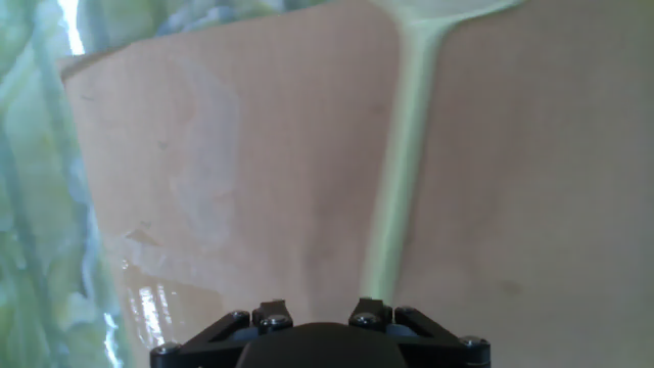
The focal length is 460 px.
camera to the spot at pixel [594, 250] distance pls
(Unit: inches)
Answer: 10.6 in
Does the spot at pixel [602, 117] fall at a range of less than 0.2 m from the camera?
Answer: nope
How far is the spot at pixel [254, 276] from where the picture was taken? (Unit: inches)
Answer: 11.2 in
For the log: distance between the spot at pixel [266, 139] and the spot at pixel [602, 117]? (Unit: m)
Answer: 0.192 m
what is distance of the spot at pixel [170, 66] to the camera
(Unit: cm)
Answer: 27.6 cm
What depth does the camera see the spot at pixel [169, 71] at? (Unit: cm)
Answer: 27.6 cm
